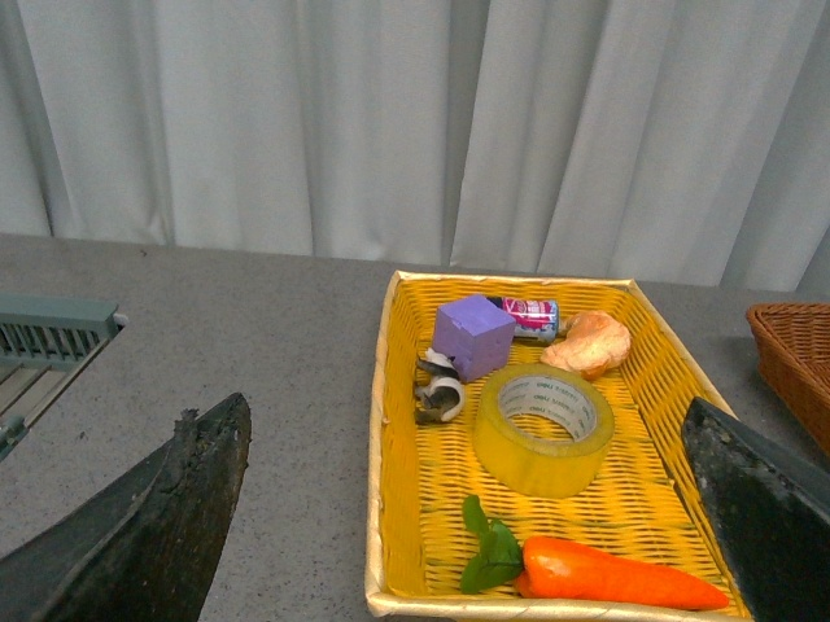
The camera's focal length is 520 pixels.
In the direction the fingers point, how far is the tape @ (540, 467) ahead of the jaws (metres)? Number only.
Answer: 0.207
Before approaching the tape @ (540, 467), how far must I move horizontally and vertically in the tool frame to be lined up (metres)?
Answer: right by 0.086 and down by 0.229
